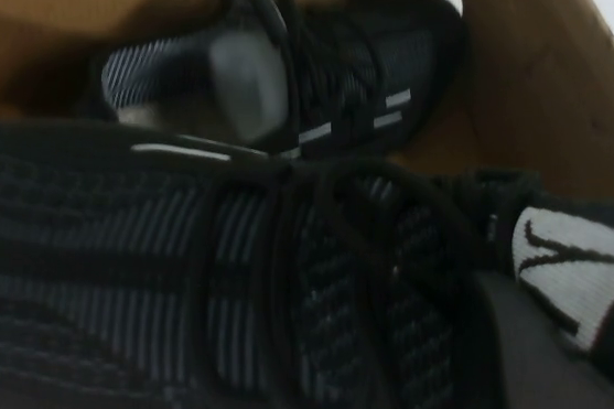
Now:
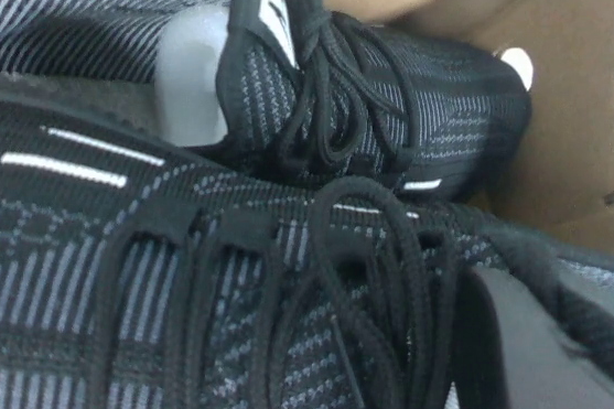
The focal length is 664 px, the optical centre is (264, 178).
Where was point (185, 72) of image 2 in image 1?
[230, 75]
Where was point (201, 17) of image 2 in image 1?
[230, 40]
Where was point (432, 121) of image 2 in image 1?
[393, 58]
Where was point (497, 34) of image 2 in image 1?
out of view
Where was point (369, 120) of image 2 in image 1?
[349, 71]
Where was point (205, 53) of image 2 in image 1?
[239, 60]
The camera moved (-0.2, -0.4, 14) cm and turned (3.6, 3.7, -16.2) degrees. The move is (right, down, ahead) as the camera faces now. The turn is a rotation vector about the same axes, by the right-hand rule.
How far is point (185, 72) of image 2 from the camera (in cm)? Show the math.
In image 1: (230, 75)
Lens distortion: small
Without the rotation = (230, 75) rotated by (-3.6, -3.7, 16.2) degrees = (212, 105)
Shift in y = 105 − 72 = 33 px
Pixels from centre = 105 − 178 = -73 px
Depth = (focal length × move down − pixels from centre × move ahead) / shift = (664 × (-0.4) − (-73) × 14) / 33 = (-265.6 − (-1022)) / 33 = 756.4 / 33 = 22.9 cm
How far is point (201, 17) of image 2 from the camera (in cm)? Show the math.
In image 1: (230, 40)
Lens distortion: small
Without the rotation = (230, 40) rotated by (-3.6, -3.7, 16.2) degrees = (222, 72)
Shift in y = 72 − 17 = 55 px
Pixels from centre = 72 − 178 = -106 px
Depth = (focal length × move down − pixels from centre × move ahead) / shift = (664 × (-0.4) − (-106) × 14) / 55 = (-265.6 − (-1484)) / 55 = 1218.4 / 55 = 22.2 cm
